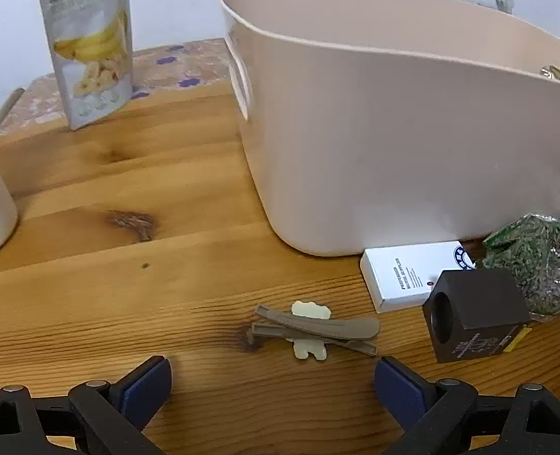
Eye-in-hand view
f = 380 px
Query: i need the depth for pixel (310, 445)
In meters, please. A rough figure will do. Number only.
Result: 0.14
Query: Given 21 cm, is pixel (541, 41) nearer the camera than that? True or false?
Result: False.
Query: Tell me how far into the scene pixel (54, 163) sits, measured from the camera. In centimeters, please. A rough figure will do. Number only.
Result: 29
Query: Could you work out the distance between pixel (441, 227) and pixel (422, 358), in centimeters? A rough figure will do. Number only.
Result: 7
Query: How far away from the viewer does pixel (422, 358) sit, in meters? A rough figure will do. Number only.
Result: 0.16
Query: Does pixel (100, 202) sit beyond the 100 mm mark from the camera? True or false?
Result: True.
